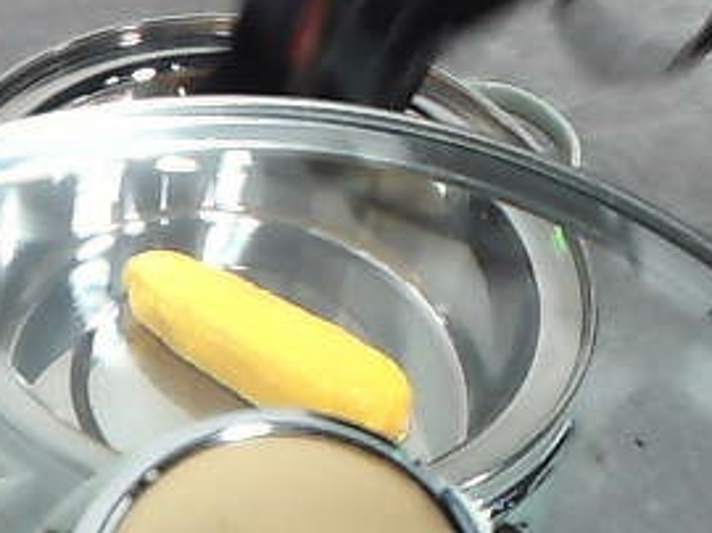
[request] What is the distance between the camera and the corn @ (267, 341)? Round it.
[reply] 43 cm
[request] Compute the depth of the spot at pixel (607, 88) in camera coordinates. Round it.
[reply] 74 cm
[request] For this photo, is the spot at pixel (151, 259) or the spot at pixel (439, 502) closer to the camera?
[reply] the spot at pixel (439, 502)
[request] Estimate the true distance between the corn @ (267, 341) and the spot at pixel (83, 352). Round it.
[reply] 7 cm
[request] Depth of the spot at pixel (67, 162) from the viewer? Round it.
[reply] 22 cm
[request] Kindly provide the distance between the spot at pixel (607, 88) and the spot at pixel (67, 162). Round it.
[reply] 56 cm
